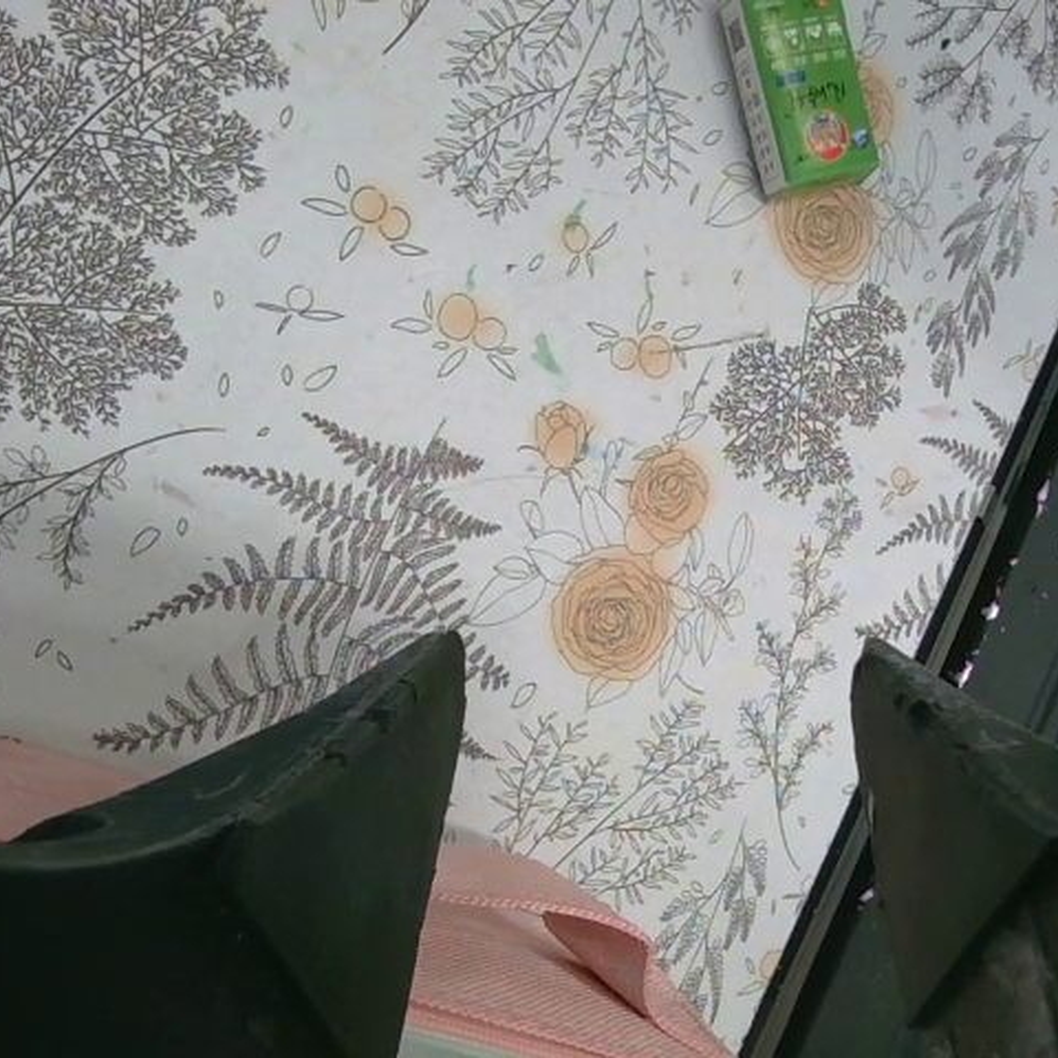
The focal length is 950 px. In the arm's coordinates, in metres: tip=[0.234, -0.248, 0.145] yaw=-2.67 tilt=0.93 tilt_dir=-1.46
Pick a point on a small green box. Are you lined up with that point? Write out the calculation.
Small green box: pixel (801, 89)
Going straight down, the gripper lands at: (458, 594)
Offset right in the picture ≈ 0.099 m
Offset up in the picture ≈ 0.153 m
Picture right, in the arm's axes = (cos(yaw), sin(yaw)) = (cos(-2.67), sin(-2.67)) = (-0.891, -0.454)
Picture up, in the arm's axes = (-sin(yaw), cos(yaw)) = (0.454, -0.891)
Move = offset right × picture right + offset up × picture up = 0.099 × (-0.891, -0.454) + 0.153 × (0.454, -0.891) = (-0.019, -0.181) m
Goal = tip + move = (0.234, -0.248) + (-0.019, -0.181) = (0.215, -0.429) m
Distance to move = √((-0.019)² + (-0.181)²) = 0.182 m
Lined up (within 0.02 m)? 0.182 ≥ 0.02, so no
